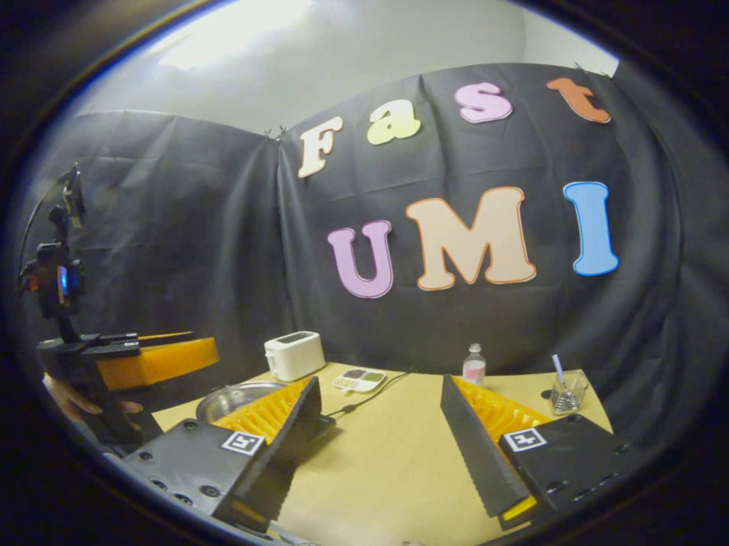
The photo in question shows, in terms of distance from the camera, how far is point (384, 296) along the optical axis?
2.692 ft

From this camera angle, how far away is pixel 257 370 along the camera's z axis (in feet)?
2.87

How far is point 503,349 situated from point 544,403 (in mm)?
247

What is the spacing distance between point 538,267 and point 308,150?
3.520 ft

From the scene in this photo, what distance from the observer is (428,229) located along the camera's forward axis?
2.371ft

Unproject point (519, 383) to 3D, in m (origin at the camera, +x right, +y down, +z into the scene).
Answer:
(0.462, 0.379, 0.553)

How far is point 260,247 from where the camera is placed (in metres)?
1.03

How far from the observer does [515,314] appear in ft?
2.00

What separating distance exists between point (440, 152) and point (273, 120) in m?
1.11

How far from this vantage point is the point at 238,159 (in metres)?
0.98

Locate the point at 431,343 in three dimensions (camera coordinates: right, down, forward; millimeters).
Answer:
(220, 264, 750)

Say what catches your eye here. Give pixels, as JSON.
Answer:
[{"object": "pot", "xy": [231, 399]}]

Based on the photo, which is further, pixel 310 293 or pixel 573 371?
pixel 310 293

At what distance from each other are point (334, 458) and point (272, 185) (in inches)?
51.67

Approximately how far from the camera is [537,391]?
1.571 ft

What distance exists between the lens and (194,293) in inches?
32.25

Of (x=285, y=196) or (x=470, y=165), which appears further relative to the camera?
(x=285, y=196)

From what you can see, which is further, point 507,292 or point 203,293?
point 203,293
